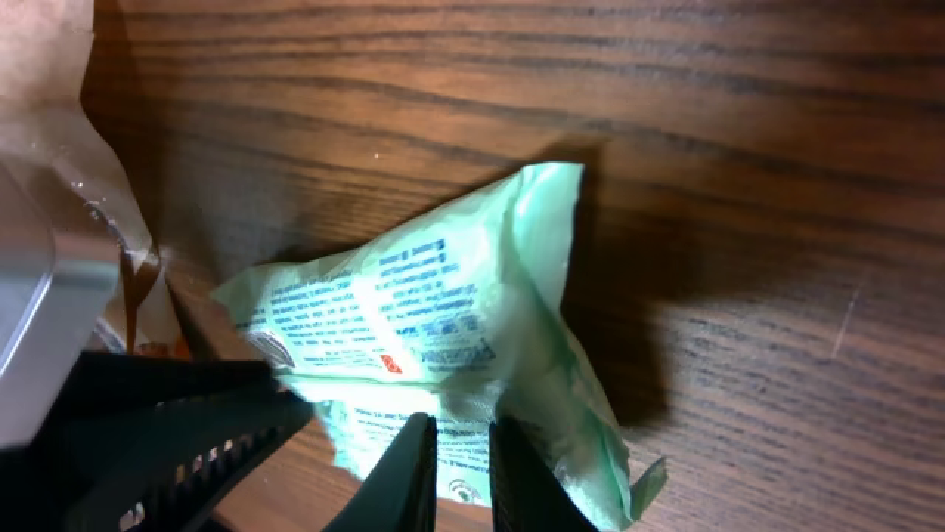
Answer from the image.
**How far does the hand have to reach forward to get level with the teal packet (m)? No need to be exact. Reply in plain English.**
The teal packet lies ahead of the gripper tips, along the gripper axis, by 0.01 m.

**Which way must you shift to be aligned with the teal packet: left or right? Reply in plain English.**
The side of the gripper that the teal packet is on is the left.

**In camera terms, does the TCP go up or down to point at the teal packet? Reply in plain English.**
In the wrist camera image, pointing straight at the teal packet requires the gripper to move up.

